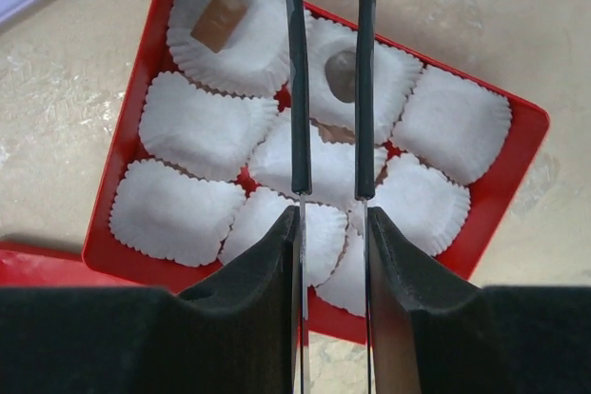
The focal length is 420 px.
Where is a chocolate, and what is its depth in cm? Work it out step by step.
Location: (226, 9)
Opposite edges: (204, 10), (234, 30)
Apparent span = sqrt((234 - 204)**2 + (30 - 10)**2) = 36 px
True span ~ 2.2 cm
Distance = focal length * true span / apparent span = 420 * 2.2 / 36 = 25.7 cm
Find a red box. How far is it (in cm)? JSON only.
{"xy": [114, 260], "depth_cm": 27.1}
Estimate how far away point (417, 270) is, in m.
0.09
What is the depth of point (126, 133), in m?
0.25
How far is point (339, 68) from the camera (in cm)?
27.7
